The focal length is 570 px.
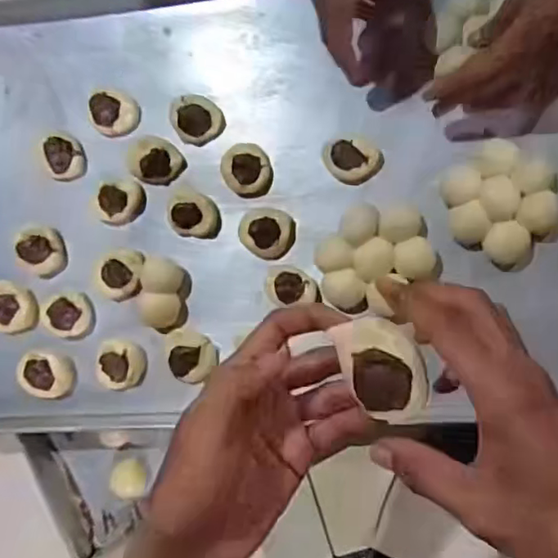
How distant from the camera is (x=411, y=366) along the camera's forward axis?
0.983ft

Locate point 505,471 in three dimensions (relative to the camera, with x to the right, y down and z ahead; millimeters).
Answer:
(107, 90, 266)

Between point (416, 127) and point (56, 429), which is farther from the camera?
point (56, 429)

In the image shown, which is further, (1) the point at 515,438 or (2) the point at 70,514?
(2) the point at 70,514

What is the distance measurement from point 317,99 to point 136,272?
0.821 ft

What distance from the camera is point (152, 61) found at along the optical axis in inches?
23.79

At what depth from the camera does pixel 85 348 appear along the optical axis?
62.2 centimetres

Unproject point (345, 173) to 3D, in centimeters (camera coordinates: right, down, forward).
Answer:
(6.6, -10.3, 54.5)

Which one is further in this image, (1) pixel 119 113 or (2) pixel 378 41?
(1) pixel 119 113

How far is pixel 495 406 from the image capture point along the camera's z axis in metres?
0.273

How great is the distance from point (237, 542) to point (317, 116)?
1.257 feet

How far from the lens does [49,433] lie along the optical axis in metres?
0.640

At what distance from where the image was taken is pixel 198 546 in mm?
314

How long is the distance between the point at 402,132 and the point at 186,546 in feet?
1.298

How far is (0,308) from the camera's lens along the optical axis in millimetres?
623

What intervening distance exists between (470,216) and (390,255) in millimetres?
83

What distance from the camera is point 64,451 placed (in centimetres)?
65.4

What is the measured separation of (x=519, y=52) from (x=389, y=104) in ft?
0.442

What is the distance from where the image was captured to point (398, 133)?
0.537m

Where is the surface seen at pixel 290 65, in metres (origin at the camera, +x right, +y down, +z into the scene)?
(0.012, -0.215, 0.559)

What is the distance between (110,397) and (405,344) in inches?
16.16

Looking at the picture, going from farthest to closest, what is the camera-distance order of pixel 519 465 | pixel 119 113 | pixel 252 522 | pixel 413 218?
pixel 119 113 > pixel 413 218 > pixel 252 522 > pixel 519 465

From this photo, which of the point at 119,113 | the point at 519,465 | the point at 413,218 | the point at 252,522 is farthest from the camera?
the point at 119,113
